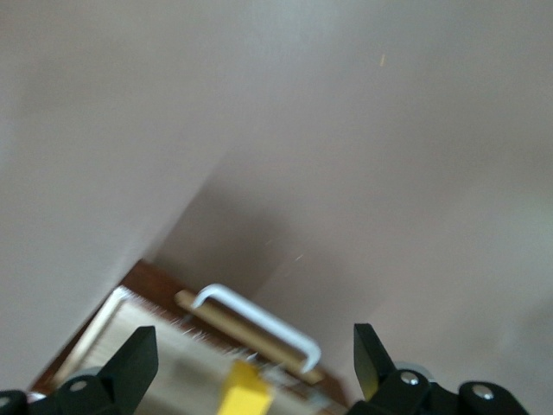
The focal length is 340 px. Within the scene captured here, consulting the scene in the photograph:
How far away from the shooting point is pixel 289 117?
0.483m

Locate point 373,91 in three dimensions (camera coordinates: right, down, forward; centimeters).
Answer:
(13.7, -17.0, 48.1)

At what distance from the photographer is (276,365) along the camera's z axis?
385mm

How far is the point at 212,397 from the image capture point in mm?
444

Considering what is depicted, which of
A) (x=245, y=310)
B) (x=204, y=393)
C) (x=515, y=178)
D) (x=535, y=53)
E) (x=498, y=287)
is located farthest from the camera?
(x=498, y=287)

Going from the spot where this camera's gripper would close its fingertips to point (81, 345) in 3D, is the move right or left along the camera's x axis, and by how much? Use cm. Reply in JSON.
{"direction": "left", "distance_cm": 20.7}

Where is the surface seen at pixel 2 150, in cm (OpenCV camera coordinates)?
(-38.7, -8.2, 46.4)

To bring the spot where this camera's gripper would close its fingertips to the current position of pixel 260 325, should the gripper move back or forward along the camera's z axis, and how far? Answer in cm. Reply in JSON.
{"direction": "forward", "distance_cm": 24.9}

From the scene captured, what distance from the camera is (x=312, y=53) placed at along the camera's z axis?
1.516 feet

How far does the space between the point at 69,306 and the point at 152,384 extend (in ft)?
0.701

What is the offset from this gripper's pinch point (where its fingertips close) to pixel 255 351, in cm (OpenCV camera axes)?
(-1.6, 10.4, 22.0)

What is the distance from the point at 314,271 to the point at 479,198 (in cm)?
29.4

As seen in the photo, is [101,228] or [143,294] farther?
[101,228]

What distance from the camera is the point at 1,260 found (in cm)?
50.6

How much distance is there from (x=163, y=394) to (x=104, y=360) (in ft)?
0.295

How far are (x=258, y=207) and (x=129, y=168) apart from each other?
0.198m

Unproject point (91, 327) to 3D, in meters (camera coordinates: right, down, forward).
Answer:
(-0.205, 0.129, 0.362)

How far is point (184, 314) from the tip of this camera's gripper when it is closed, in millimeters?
224

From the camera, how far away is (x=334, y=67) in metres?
0.469

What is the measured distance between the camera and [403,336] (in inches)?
23.52

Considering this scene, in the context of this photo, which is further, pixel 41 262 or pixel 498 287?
pixel 498 287

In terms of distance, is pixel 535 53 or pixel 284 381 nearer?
pixel 284 381

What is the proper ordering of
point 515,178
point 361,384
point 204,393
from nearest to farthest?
point 361,384, point 204,393, point 515,178

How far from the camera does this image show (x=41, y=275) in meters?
0.517

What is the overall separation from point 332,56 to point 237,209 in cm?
25.9

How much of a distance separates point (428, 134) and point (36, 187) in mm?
584

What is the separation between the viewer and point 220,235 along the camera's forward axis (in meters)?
0.522
